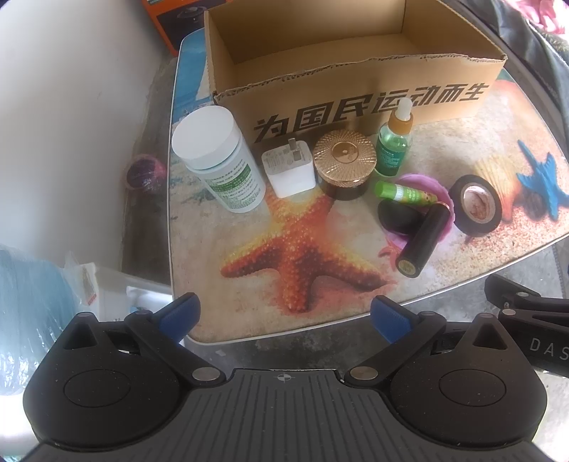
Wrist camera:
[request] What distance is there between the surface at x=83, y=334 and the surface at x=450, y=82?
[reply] approximately 34.2 centimetres
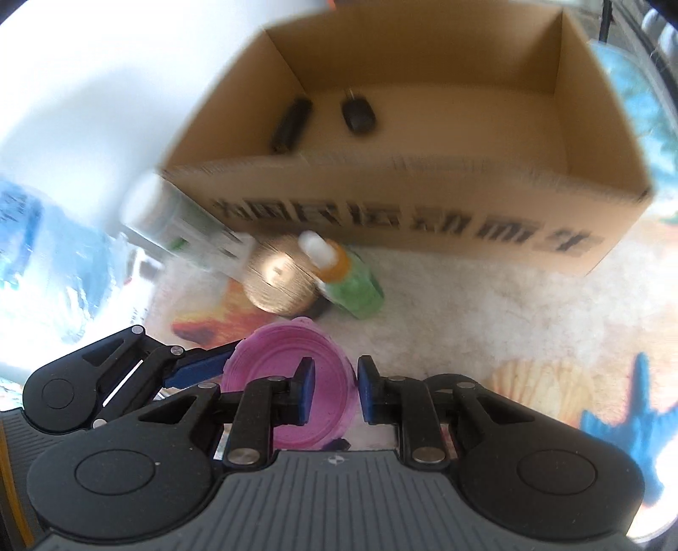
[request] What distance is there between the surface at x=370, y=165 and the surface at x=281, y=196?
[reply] approximately 8.2 centimetres
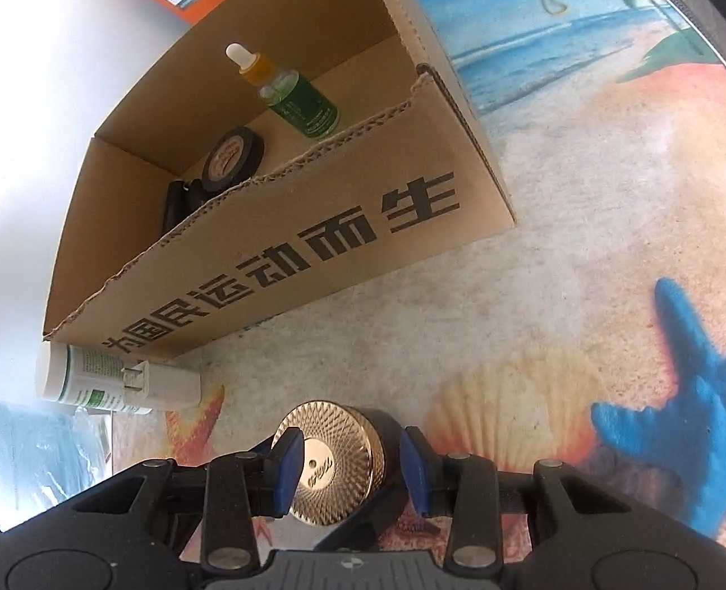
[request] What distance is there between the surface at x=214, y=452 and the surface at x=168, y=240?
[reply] approximately 17.7 centimetres
